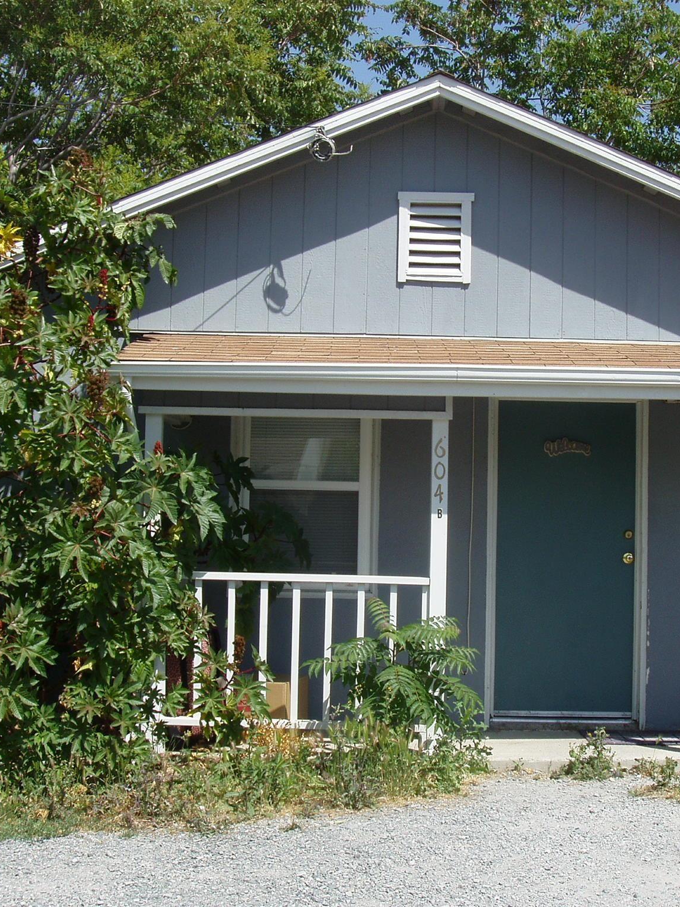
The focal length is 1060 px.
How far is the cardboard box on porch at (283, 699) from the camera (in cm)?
671.9
